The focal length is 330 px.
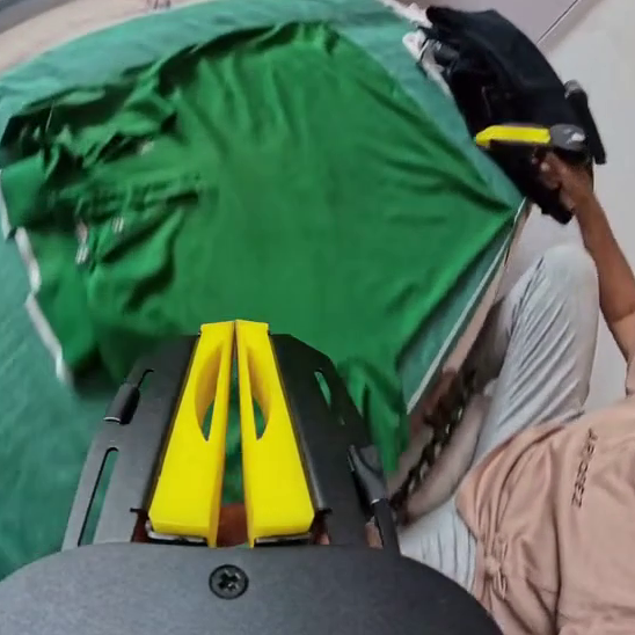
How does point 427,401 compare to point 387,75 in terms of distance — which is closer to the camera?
point 427,401

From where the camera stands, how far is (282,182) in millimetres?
457

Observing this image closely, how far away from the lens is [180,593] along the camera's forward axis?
0.038m

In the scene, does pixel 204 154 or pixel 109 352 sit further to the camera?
pixel 204 154

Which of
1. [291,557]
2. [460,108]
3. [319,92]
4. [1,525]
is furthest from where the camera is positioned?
[460,108]

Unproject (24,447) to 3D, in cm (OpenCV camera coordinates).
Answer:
(-30.8, 14.2, 23.7)

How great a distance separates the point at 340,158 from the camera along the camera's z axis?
520mm

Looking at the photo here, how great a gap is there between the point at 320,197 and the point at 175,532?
1.576 feet

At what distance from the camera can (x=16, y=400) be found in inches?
9.68

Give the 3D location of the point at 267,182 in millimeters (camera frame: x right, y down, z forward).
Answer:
(-66, -195, 446)

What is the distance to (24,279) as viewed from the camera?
280 mm

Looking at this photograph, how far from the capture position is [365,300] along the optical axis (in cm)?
46.1

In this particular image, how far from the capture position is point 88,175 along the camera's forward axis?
1.084ft

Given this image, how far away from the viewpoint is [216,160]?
42.3 centimetres

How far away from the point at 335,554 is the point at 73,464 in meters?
0.349

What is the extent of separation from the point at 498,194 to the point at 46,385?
0.928 metres

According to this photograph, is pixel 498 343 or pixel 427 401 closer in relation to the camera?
pixel 427 401

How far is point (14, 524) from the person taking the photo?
0.205 metres

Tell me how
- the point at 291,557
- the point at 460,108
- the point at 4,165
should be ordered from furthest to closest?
the point at 460,108, the point at 4,165, the point at 291,557

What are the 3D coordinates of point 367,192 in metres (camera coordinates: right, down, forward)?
(0.088, -0.203, 0.522)

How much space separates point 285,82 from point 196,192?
0.330 metres

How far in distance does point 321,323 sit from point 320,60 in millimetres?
591

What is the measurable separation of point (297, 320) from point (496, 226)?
0.512 metres
